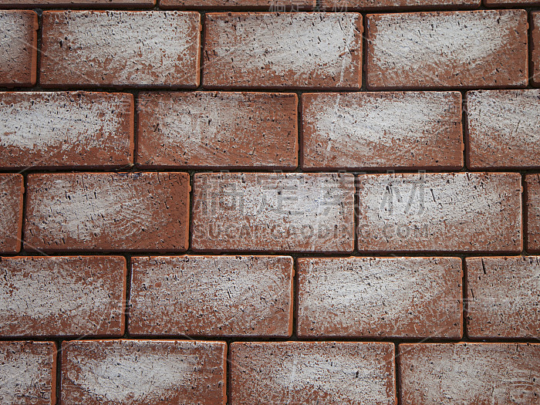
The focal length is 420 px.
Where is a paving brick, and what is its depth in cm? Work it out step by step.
Pixel: (107, 211)
Edges: (25, 213), (187, 211)
Size in the image = sqrt((187 - 25)**2 + (213 - 211)**2) = 162 px
Physical size ~ 20.0 cm
Depth = focal length * physical size / size in the image = 420 * 20.0 / 162 = 51.9 cm
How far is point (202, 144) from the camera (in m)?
0.525
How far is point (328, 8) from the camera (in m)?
0.534
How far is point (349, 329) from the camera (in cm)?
51.4
